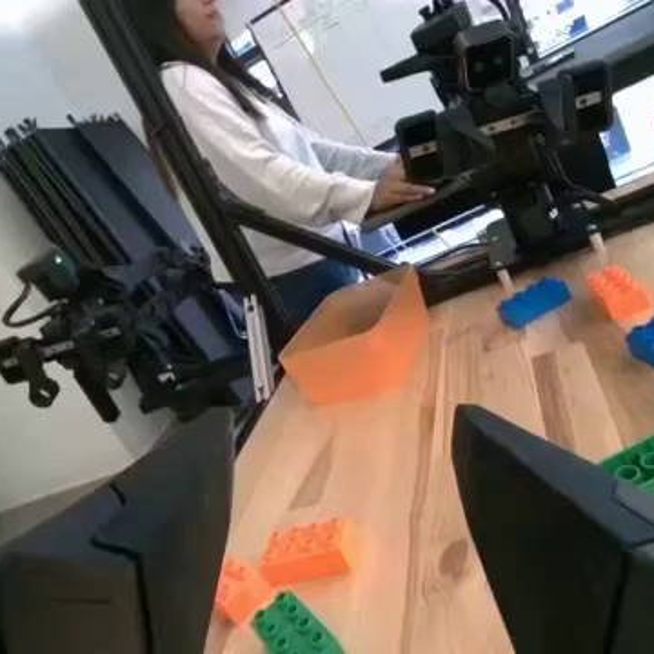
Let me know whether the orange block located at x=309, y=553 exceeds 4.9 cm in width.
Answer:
No.
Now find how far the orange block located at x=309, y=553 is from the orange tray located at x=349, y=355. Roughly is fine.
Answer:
24 cm.
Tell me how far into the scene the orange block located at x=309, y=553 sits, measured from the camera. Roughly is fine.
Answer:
39 cm.
